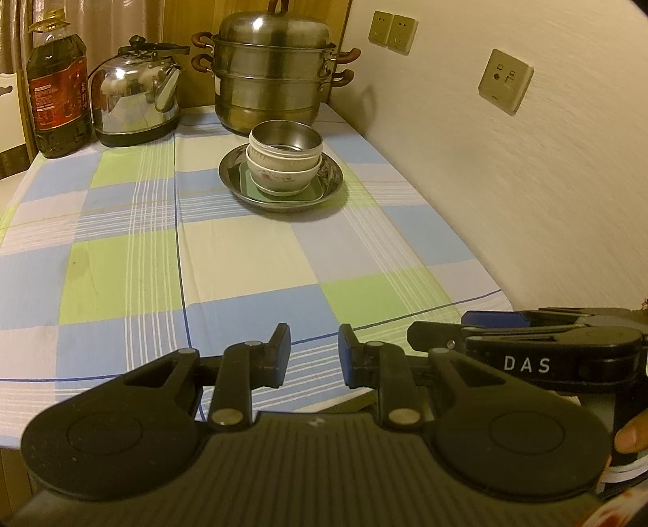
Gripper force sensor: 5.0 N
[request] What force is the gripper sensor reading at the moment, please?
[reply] 5.0 N
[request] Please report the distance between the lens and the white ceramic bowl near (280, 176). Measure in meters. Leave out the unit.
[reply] 0.440
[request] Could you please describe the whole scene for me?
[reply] A table with a checked cloth in blue, green and pale colours stands beside a plain wall with sockets or switches on it. Several kitchen items are gathered towards the far side of the table, and a black gripper reaches in from the bottom of the view.
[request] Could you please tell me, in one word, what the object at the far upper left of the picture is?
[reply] Bottle
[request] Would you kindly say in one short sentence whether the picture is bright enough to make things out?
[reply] Yes, the scene is bright enough to see clearly.
